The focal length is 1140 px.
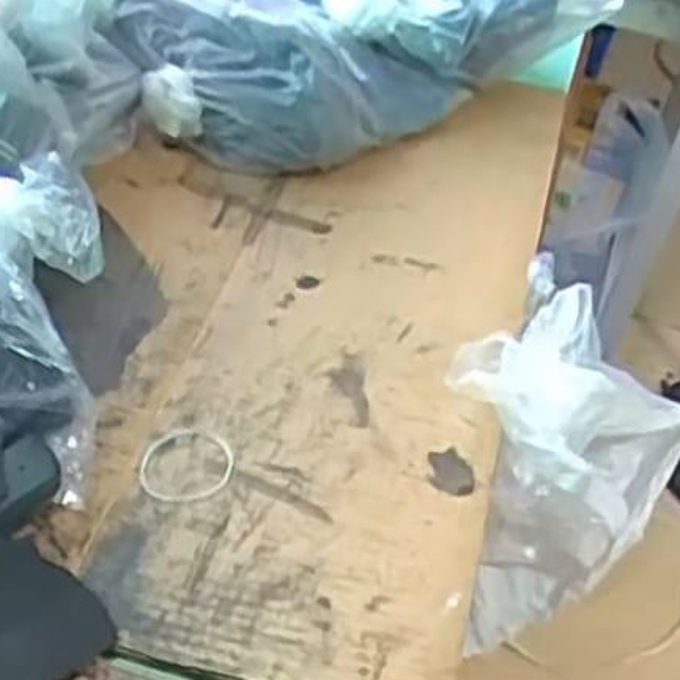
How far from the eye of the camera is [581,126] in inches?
81.70

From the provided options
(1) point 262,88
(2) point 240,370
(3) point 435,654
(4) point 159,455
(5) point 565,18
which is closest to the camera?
(3) point 435,654

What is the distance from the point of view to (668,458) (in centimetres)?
150.9

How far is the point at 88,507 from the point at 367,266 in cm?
27.5

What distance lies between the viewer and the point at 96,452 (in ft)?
2.036

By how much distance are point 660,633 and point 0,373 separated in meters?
1.154

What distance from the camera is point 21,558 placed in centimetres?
54.1

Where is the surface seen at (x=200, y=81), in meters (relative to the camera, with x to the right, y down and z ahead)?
(-0.104, -0.191, 0.848)

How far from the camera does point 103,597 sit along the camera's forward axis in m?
0.548

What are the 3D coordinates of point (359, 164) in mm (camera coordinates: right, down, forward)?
(14, -132, 872)

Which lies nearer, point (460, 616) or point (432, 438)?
point (460, 616)

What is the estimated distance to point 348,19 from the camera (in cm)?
94.5

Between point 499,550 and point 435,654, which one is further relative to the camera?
point 499,550

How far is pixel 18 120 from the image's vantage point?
2.359 ft

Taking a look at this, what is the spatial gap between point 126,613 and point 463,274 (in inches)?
14.18

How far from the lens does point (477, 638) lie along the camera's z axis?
1.439 metres

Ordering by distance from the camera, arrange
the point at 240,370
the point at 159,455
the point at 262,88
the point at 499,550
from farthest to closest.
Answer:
the point at 499,550
the point at 262,88
the point at 240,370
the point at 159,455

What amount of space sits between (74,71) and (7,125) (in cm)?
9.2

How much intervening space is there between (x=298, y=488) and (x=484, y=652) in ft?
2.956

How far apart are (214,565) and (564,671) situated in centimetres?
99.0

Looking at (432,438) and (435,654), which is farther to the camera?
(432,438)

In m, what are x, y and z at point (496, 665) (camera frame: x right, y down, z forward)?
(0.195, 0.406, 1.423)

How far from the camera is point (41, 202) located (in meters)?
0.645
